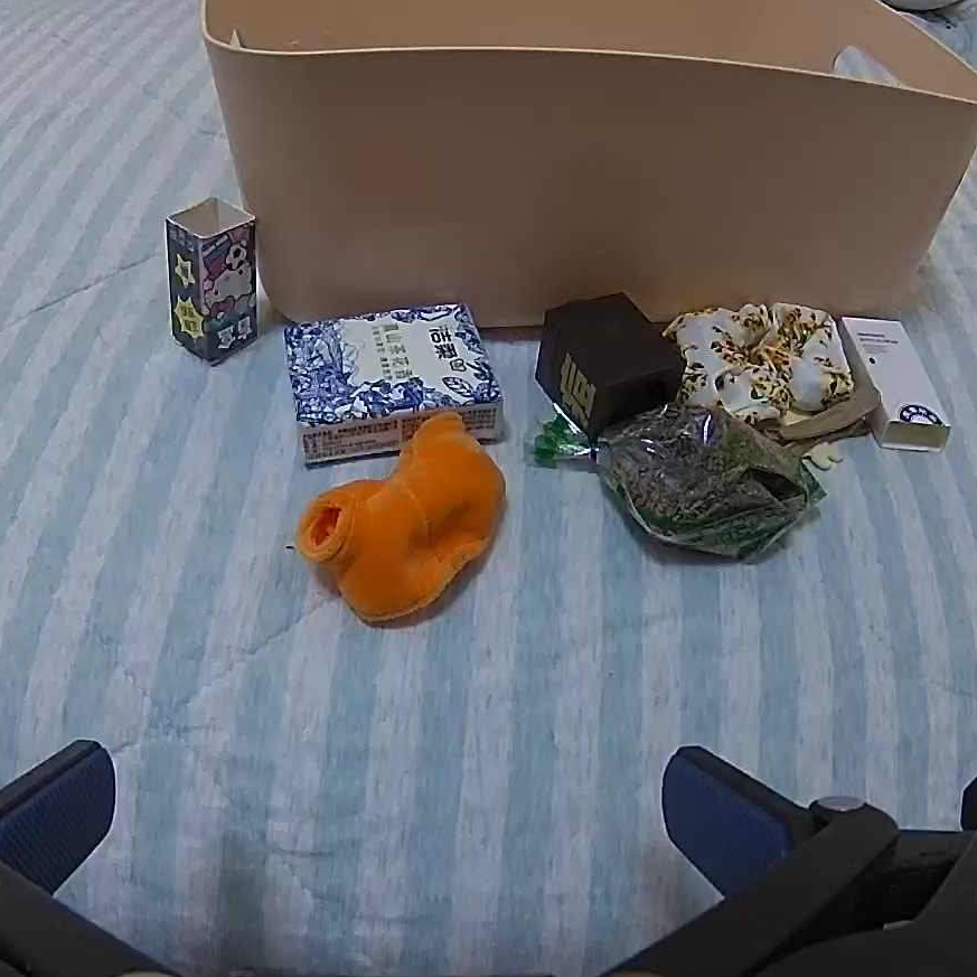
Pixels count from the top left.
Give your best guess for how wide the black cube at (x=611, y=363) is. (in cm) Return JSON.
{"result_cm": 4.5}
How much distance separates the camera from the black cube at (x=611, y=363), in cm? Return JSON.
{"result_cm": 24.9}
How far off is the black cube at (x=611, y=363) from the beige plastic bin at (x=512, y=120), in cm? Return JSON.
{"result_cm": 8.1}
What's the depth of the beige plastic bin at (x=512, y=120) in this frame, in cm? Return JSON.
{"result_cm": 21.6}
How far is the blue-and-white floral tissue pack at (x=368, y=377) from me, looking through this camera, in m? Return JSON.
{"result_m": 0.252}
